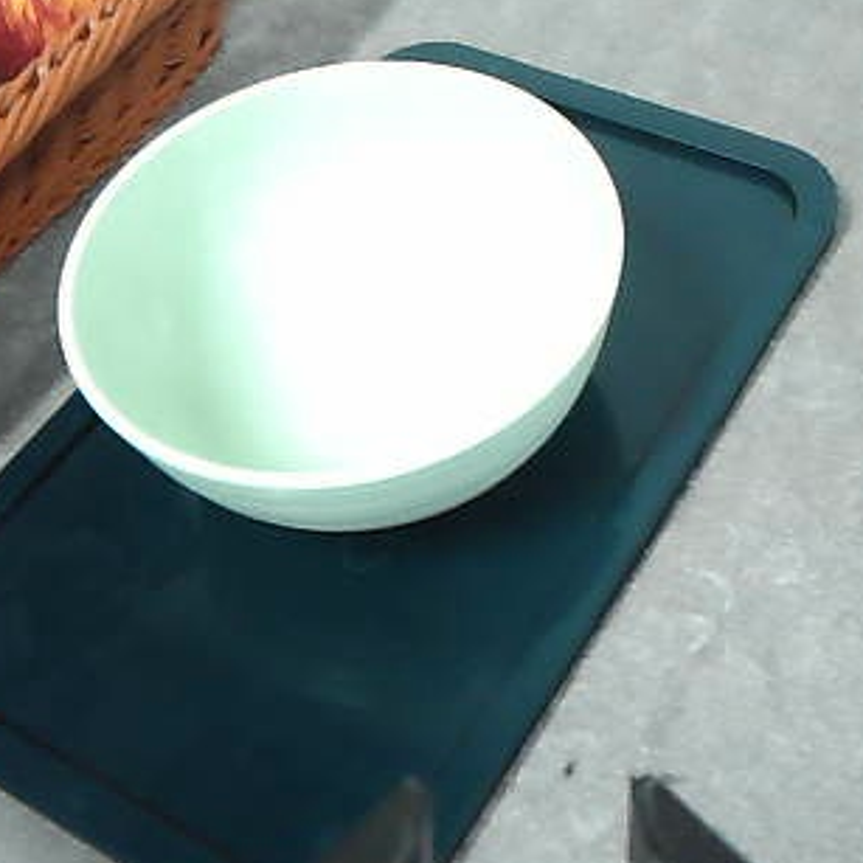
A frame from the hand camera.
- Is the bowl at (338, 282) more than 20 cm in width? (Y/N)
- N.
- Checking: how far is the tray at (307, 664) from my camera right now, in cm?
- 30.8 cm.
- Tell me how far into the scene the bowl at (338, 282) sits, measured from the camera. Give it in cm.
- 35.3 cm.
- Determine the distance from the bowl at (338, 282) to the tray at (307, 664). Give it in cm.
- 11.0 cm.
